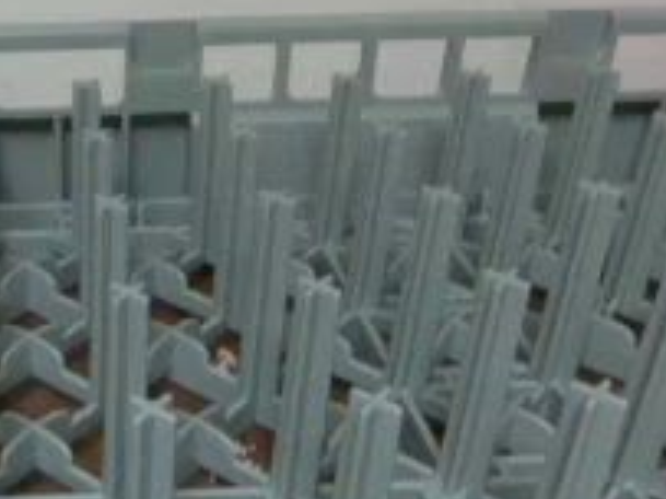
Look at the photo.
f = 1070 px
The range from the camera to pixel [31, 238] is 45.5cm.
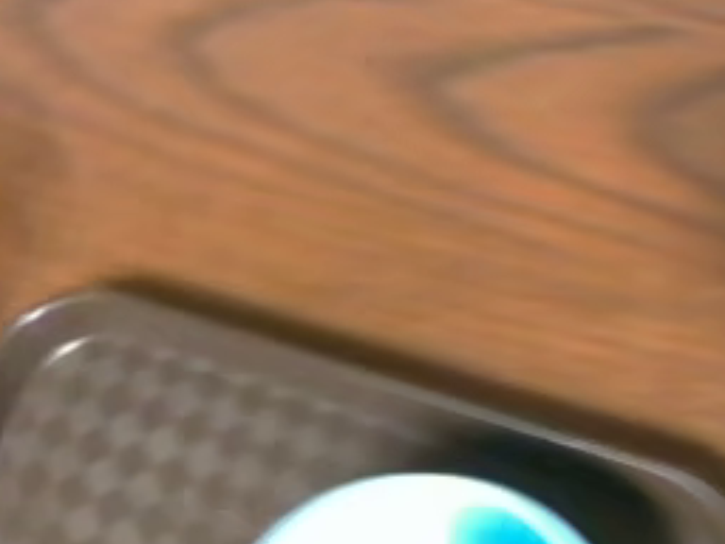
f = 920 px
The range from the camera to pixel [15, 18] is 45.5cm.
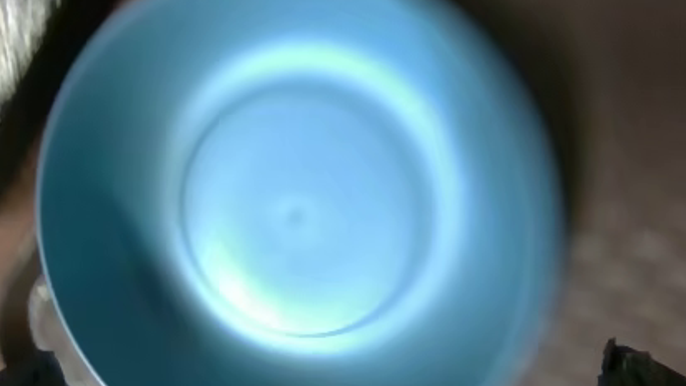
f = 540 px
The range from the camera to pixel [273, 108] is 24.5cm.
